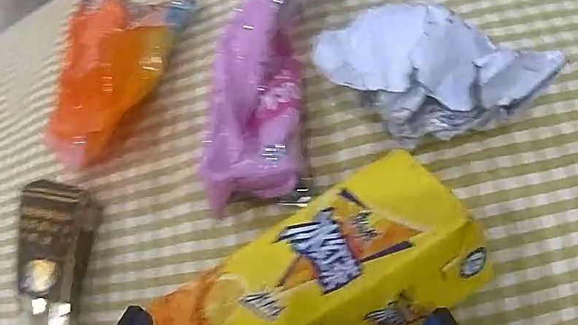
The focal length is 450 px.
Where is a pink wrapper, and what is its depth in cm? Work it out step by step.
Pixel: (261, 98)
Opposite edges: (211, 73), (301, 79)
Size in pixels = √((301 - 211)² + (79 - 73)²) = 90 px
True size ≈ 4.5 cm
Depth = focal length × true size / size in pixels = 450 × 4.5 / 90 = 22.5 cm
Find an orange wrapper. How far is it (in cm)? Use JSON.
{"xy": [112, 68], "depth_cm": 22.1}
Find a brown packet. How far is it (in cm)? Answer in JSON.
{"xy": [52, 243], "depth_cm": 22.2}
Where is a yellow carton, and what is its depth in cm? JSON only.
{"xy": [323, 272], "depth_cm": 14.9}
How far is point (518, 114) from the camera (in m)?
0.185
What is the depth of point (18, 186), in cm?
28.2
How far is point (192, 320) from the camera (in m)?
0.164
